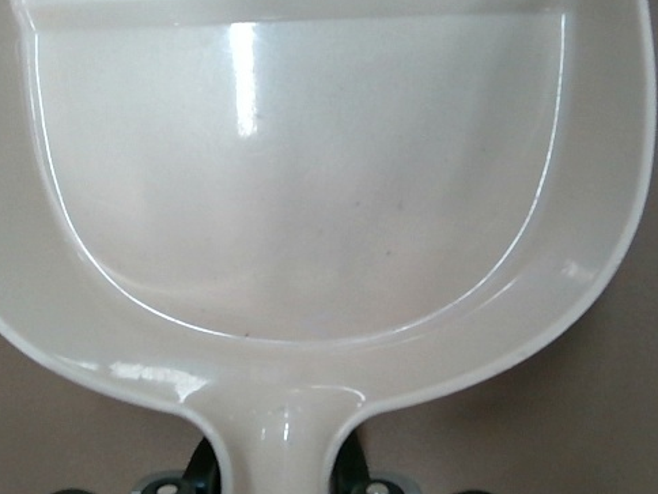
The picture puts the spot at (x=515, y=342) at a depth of 6 in.
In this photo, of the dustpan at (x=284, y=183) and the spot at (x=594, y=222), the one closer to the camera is the spot at (x=594, y=222).
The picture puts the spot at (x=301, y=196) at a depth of 8 in.
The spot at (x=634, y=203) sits 6 in from the camera.
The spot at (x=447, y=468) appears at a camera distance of 8 in.
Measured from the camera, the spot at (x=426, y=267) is 8 in away.
